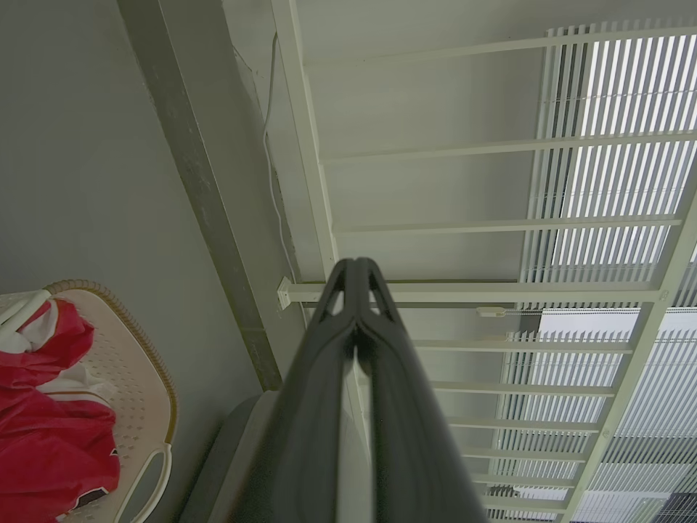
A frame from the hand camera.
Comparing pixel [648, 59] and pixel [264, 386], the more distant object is pixel [264, 386].
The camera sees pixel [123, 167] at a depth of 55.1 centimeters.
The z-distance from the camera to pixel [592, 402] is 114.0 centimeters.
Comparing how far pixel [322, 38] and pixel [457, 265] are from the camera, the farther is pixel [457, 265].
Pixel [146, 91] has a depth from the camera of 59.4 centimeters.
